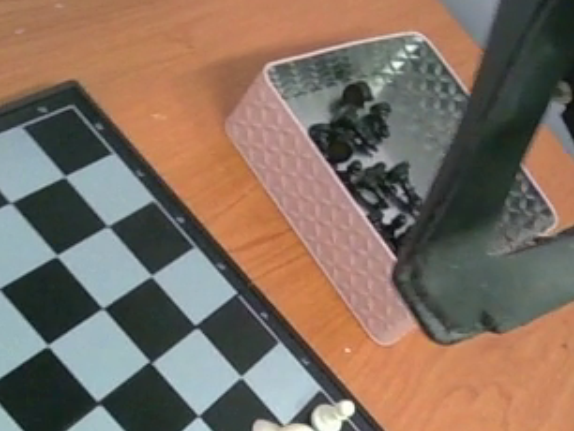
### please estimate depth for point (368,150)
50.5 cm

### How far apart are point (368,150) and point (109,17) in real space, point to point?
18.3 cm

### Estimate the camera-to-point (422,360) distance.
43.6 cm

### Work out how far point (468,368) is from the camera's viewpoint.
45.3 cm

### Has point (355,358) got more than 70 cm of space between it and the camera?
no

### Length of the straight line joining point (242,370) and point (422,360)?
13.6 cm

